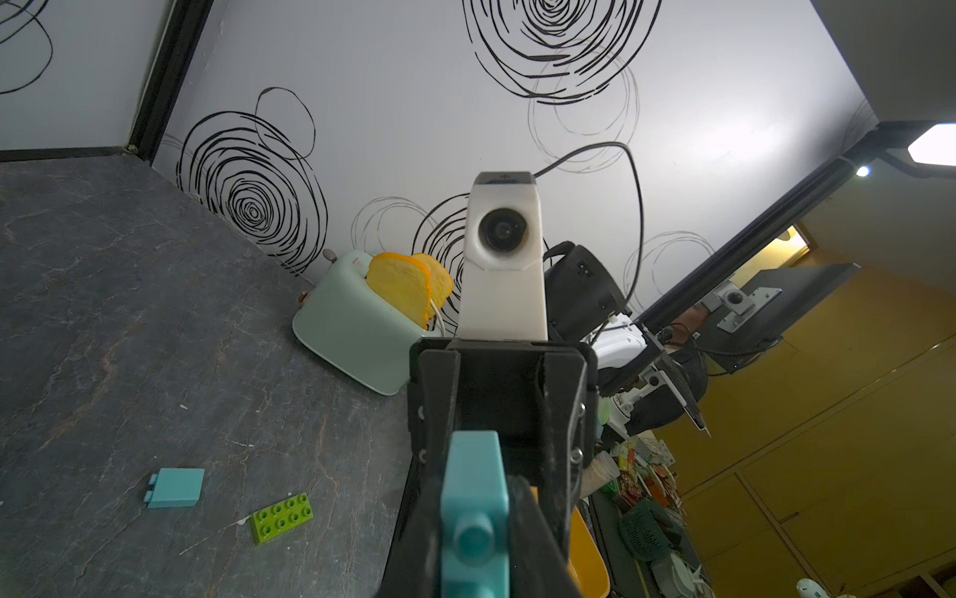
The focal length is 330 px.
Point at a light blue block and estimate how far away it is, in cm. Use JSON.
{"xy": [473, 489], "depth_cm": 8.0}
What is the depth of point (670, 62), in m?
0.571
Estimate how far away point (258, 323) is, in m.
0.565
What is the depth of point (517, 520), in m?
0.074
